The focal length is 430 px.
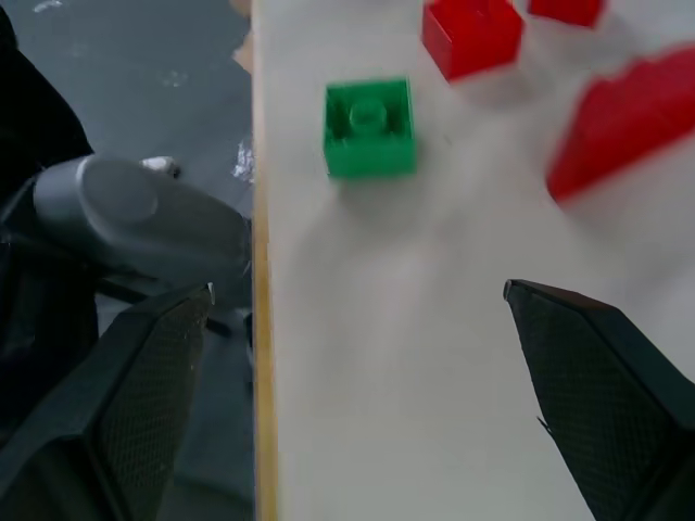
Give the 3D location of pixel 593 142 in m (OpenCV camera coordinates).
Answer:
(0.084, -0.039, 0.142)

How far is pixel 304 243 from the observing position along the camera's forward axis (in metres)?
0.169

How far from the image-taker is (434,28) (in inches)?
7.48

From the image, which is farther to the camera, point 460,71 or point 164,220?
point 164,220

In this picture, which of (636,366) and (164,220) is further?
(164,220)

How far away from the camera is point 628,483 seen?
0.209 feet

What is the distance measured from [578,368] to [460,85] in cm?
15.5

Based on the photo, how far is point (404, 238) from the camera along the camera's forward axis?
164 mm

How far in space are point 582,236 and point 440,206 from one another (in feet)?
0.167

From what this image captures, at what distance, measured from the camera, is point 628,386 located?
2.48 inches

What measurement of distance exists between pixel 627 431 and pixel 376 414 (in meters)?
0.082

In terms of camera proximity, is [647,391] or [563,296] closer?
[647,391]

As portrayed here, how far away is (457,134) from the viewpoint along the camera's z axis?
182 mm

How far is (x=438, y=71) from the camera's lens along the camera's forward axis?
200 mm

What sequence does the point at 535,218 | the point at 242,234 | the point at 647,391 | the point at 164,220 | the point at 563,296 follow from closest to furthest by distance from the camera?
the point at 647,391, the point at 563,296, the point at 535,218, the point at 164,220, the point at 242,234

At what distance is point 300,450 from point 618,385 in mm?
98

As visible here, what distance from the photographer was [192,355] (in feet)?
0.289

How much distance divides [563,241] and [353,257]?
0.075 meters

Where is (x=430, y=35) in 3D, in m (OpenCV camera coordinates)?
(0.041, -0.103, 0.196)

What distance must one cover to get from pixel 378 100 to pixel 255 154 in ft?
0.182

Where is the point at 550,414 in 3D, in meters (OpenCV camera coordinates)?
(0.041, 0.031, 0.084)

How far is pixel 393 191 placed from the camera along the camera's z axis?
174 mm

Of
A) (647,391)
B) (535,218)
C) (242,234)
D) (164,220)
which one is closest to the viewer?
(647,391)
